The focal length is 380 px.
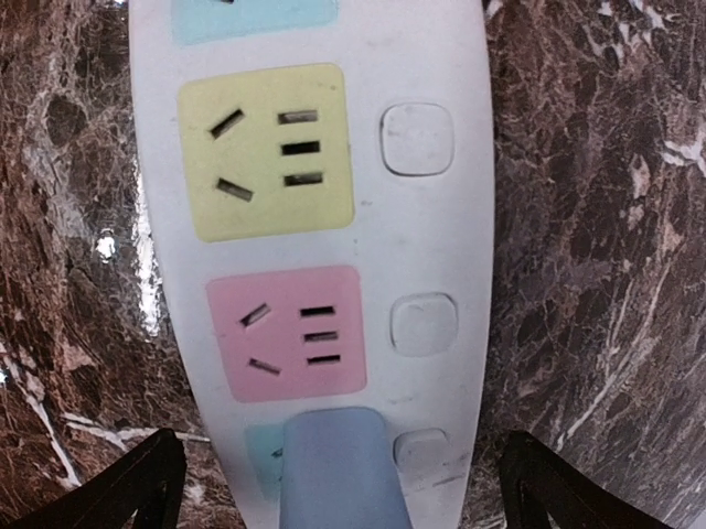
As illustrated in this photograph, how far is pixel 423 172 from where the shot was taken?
75mm

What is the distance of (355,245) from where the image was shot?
0.258 ft

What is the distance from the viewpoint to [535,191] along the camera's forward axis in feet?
0.357

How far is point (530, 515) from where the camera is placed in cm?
7.6

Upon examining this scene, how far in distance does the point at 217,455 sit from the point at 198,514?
0.287 ft

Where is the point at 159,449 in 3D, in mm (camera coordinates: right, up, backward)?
(-47, -47, -81)

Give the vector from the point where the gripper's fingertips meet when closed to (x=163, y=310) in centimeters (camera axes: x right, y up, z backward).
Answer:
(-5.8, 3.8, -1.9)

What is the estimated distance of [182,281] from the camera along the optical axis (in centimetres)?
7.9

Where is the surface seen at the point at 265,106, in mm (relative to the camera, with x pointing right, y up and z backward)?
(-15, 31, -69)

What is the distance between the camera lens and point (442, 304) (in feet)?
0.274

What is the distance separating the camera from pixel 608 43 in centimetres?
9.4

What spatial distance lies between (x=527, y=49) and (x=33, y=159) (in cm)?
16.3

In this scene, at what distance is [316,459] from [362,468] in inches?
0.43

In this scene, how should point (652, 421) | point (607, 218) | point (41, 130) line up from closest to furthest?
point (41, 130) → point (607, 218) → point (652, 421)

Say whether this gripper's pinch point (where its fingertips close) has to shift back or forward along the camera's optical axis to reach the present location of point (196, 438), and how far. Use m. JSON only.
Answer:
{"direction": "forward", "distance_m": 0.036}

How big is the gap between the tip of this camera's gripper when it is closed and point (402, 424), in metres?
0.018

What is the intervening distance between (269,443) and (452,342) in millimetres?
56

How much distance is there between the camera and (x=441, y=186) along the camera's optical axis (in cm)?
7.7

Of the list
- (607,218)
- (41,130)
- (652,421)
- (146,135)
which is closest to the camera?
(146,135)

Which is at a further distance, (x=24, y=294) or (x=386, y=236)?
(x=24, y=294)

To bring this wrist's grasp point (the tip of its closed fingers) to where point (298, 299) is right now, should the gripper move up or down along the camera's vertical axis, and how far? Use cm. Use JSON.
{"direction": "up", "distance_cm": 4.5}

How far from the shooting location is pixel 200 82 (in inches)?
2.59

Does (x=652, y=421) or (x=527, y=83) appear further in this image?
(x=652, y=421)

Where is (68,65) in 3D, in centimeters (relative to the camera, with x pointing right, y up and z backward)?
(-8.5, 6.2, -8.5)

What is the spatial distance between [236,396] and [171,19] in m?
0.088

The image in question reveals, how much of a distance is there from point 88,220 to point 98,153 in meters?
0.022
